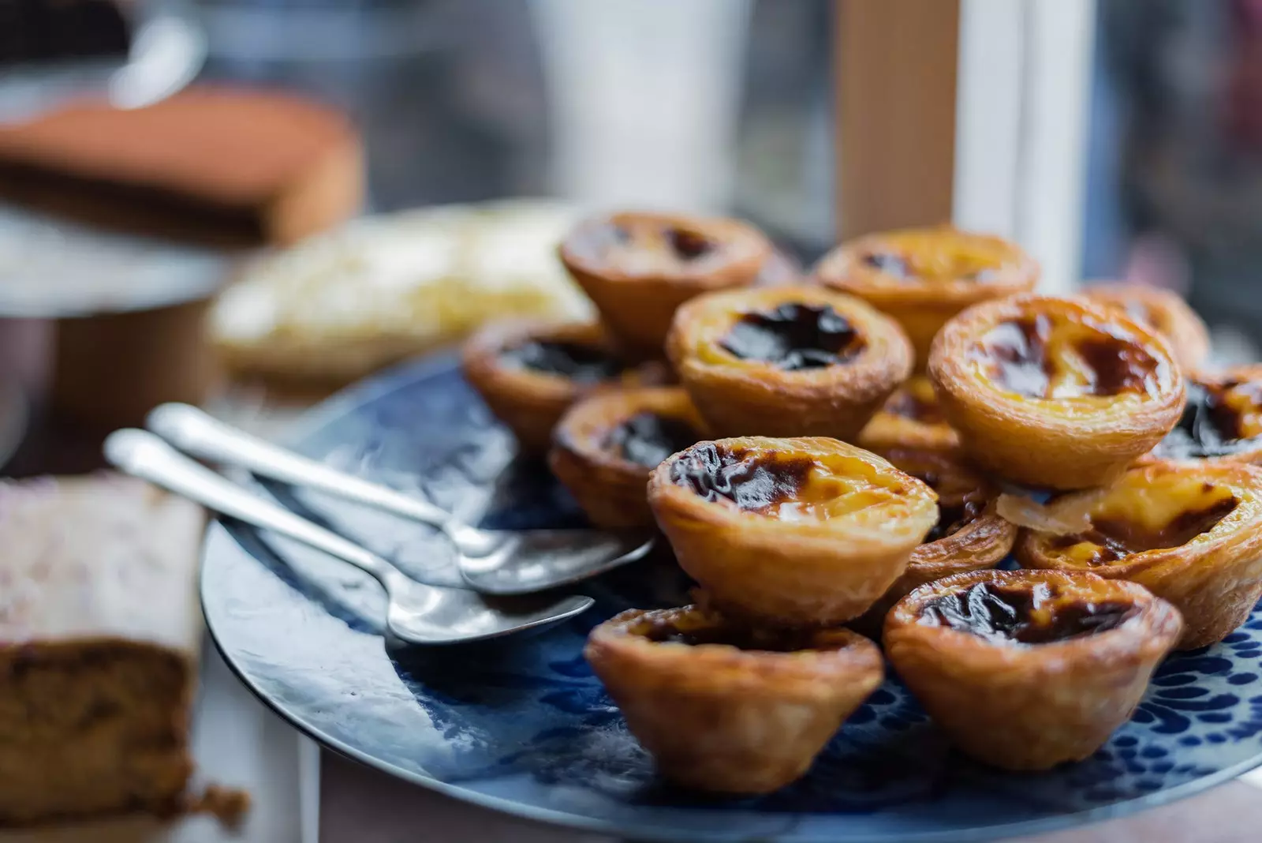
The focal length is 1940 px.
Give me the direct distance from the metal serving spoon located at (471, 544) to the spoon handle located at (281, 462).
A. 77 millimetres B. 125 millimetres C. 47 millimetres
Answer: A.
For the metal serving spoon located at (471, 544) and the blurred cake in background located at (393, 292), whose distance to the camera is larger?
A. the blurred cake in background B. the metal serving spoon
Answer: A.
Please compute the straight-line distance between the blurred cake in background located at (393, 292) and the golden pastry crust located at (729, 695).
A. 1000 millimetres B. 503 millimetres C. 357 millimetres D. 710 millimetres
Answer: B.
Give me the depth of the golden pastry crust located at (729, 695).
A. 140 millimetres B. 246 millimetres C. 435 millimetres
Answer: C.
